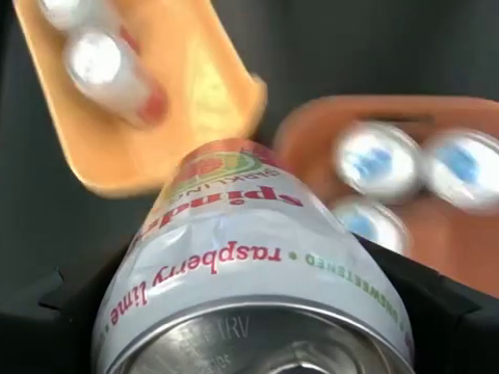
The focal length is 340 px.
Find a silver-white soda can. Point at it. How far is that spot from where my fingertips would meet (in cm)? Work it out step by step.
Where the fingertips would meet: pixel (237, 248), depth ~ 11.0 cm
Silver-white soda can: pixel (471, 162), depth ~ 22.5 cm
Ahead = object depth - fingertip depth = 22.5 - 11.0 = 11.5 cm
Right of the fingertips ~ 16.9 cm
Down from the fingertips ~ -3.8 cm
Straight-line distance = sqrt(ahead**2 + right**2 + down**2) = sqrt(11.5**2 + 16.9**2 + (-3.8)**2) = 20.8 cm
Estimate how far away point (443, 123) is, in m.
0.259
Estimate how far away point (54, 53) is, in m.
0.359
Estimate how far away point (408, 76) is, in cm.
37.2
